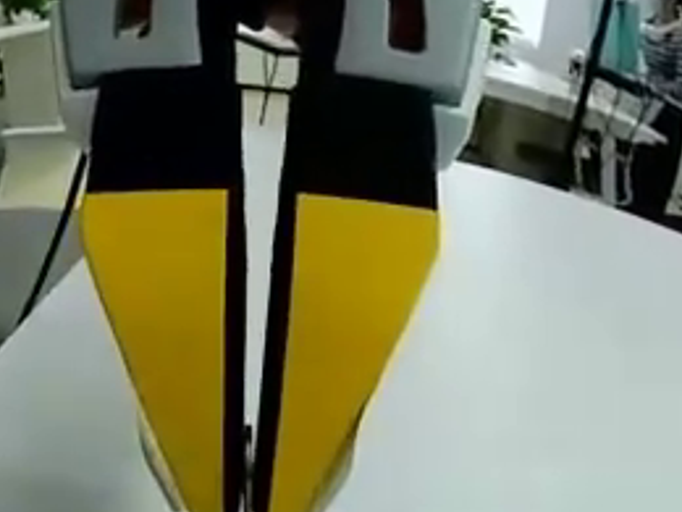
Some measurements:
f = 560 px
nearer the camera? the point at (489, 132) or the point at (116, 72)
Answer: the point at (116, 72)
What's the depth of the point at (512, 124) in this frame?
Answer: 277.0 centimetres
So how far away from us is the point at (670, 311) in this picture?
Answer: 44.1 centimetres
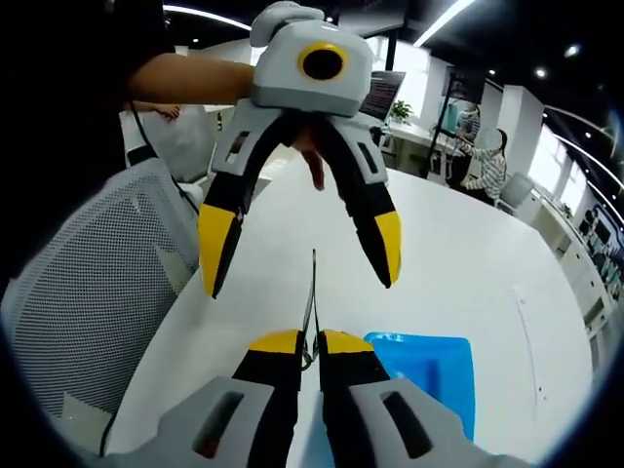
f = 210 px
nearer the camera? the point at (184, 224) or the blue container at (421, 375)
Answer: the blue container at (421, 375)
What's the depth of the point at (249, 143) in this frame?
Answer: 11.2 centimetres
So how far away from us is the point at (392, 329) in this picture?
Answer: 21.6 centimetres
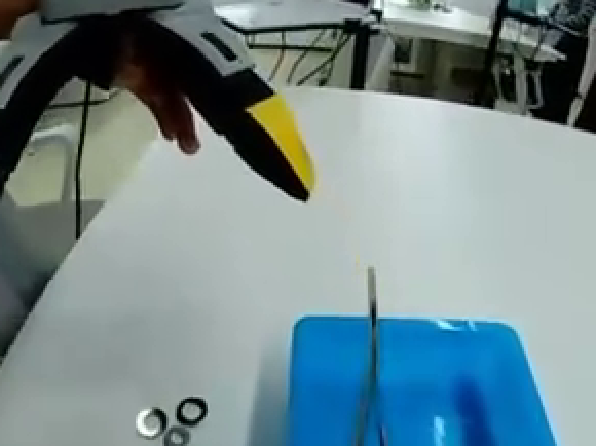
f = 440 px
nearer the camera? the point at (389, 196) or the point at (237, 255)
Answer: the point at (237, 255)
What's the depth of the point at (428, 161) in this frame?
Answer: 51.0 centimetres
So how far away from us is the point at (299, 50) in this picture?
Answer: 382.8 centimetres
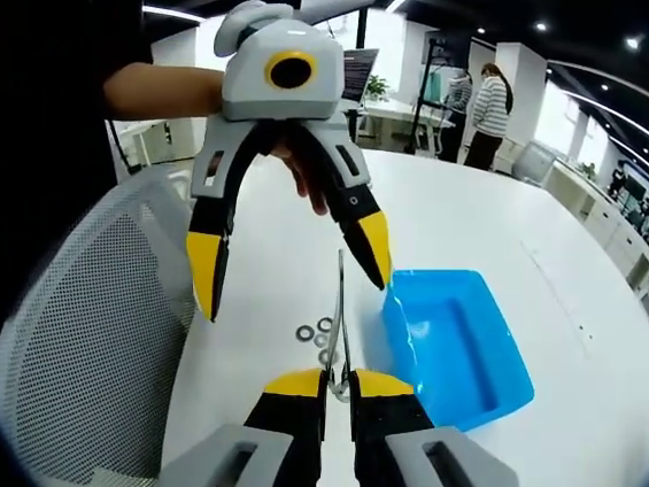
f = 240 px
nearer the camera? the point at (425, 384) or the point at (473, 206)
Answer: the point at (425, 384)
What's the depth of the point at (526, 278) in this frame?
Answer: 31.3 centimetres
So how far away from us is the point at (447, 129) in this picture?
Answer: 202.3 centimetres
